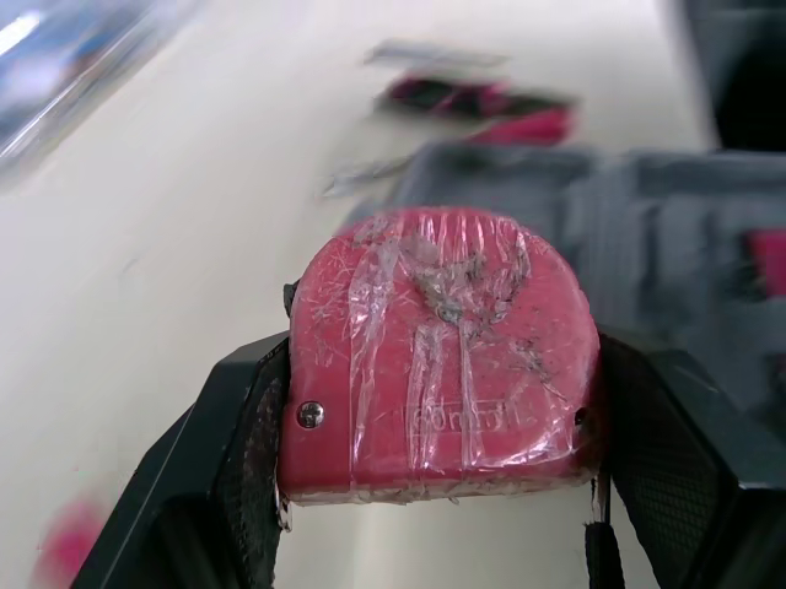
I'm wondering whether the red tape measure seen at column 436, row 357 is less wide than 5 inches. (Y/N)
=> Y.
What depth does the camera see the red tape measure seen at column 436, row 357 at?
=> 8.1 centimeters.
